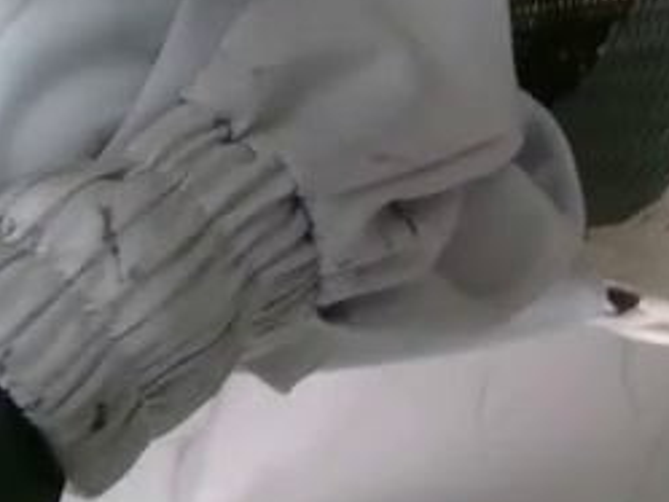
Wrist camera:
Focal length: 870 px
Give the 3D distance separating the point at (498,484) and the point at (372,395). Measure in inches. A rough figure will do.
7
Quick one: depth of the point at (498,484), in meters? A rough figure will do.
0.79
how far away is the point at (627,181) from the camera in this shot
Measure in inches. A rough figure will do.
16
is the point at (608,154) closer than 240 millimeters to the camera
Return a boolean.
False
